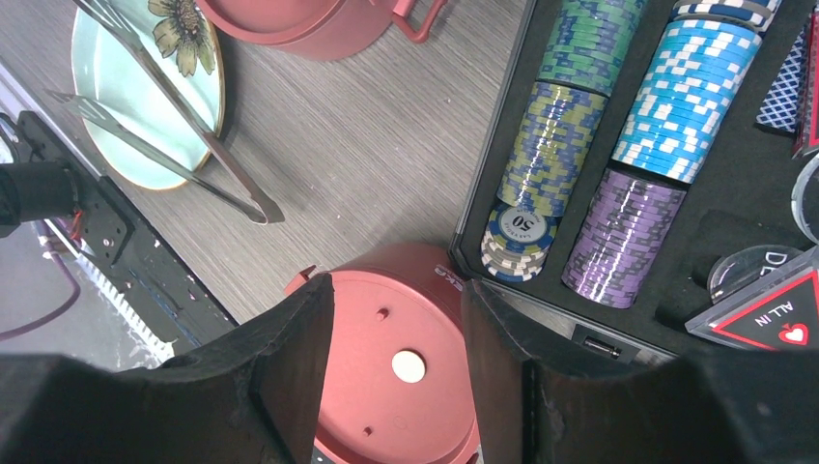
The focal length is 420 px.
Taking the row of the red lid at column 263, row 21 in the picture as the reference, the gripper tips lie below it.
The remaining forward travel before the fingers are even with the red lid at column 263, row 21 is 0.201 metres.
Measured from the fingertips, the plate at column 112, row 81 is 0.427 metres away.
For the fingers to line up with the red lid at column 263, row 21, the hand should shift 0.089 metres left.
